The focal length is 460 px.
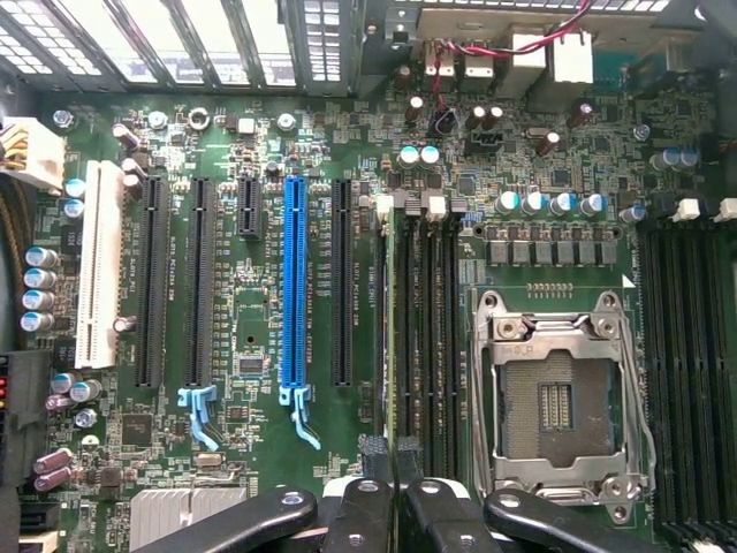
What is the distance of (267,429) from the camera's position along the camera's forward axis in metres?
0.20

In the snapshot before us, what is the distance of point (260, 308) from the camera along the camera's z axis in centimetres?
20.2

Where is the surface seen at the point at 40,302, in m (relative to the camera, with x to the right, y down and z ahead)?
(-0.138, 0.009, 0.189)

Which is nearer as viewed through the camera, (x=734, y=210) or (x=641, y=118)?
(x=734, y=210)

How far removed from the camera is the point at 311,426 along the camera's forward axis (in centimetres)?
19.8

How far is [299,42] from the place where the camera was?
172 mm

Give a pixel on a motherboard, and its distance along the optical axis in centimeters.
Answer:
(242, 289), 20.2 centimeters

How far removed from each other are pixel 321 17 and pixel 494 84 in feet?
0.30

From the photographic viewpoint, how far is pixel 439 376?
0.656 feet

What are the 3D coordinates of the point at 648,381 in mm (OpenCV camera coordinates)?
(130, 46, 207)

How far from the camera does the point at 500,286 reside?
20.9 cm

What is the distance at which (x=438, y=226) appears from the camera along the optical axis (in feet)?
0.66

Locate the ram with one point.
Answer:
[390,323]

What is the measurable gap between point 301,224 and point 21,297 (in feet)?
0.40

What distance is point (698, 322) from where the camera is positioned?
0.21 meters

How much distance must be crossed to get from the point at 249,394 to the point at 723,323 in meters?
0.22

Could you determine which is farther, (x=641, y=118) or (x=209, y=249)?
(x=641, y=118)

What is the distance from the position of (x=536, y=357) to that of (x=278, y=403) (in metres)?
0.12
